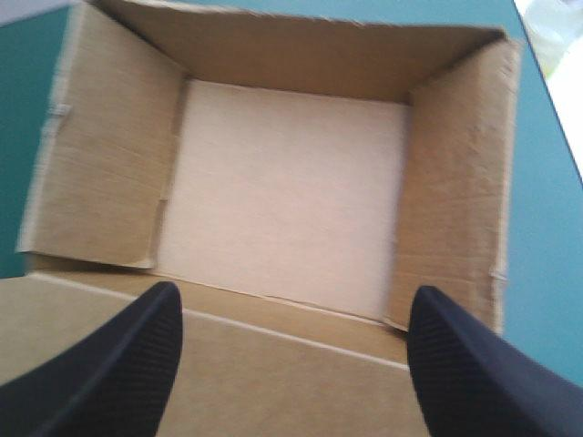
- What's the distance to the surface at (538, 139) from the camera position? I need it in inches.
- 13.9 in
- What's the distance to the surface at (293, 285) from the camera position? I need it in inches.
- 14.0 in
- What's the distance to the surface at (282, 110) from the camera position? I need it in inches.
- 15.1 in
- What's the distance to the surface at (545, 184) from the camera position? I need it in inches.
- 13.6 in
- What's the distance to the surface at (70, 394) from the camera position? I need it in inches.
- 2.7 in
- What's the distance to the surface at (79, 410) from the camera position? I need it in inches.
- 2.6 in
